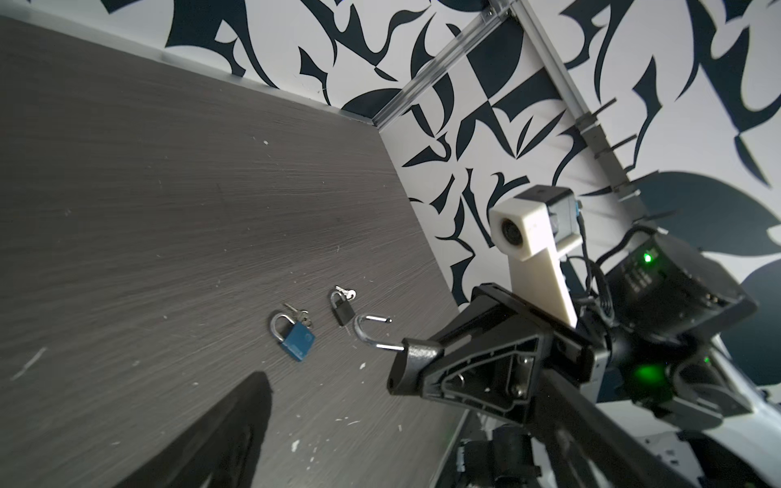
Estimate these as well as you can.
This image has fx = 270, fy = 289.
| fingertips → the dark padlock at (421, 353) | 0.072 m |
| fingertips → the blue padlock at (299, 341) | 0.312 m |
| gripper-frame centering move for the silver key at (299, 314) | left: 0.141 m and down: 0.185 m |
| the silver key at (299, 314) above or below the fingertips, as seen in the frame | above |
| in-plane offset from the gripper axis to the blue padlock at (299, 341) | left: 0.131 m and down: 0.195 m |
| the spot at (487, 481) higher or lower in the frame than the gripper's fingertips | lower |
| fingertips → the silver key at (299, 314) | 0.335 m |
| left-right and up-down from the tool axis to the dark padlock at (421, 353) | right: 0.014 m and down: 0.045 m |
